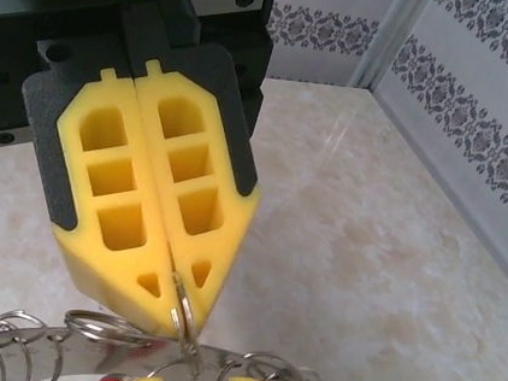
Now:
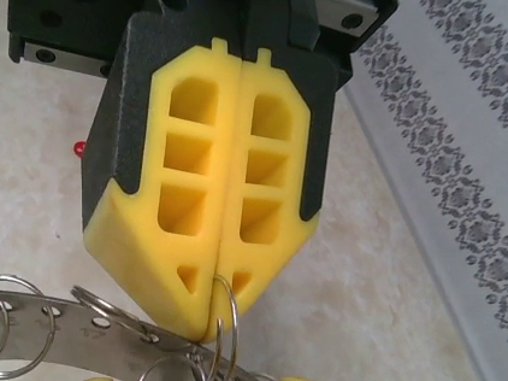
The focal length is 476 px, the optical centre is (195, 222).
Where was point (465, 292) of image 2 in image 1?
out of view
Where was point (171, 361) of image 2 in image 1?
moved
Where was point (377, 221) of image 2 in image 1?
[442, 240]
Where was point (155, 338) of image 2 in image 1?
on the gripper
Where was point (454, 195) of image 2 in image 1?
out of view
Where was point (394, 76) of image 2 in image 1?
[434, 87]
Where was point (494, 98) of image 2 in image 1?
out of view
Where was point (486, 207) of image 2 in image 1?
out of view
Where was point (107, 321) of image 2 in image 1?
moved
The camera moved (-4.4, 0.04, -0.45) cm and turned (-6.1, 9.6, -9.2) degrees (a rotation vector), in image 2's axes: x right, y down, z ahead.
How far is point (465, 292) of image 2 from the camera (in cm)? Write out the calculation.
Same point in image 1: out of view, so can't triangulate
Depth by eye ~ 67.0 cm
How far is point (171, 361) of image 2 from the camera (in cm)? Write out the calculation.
Same point in image 1: it moved, so can't triangulate
Depth by eye ~ 11.7 cm
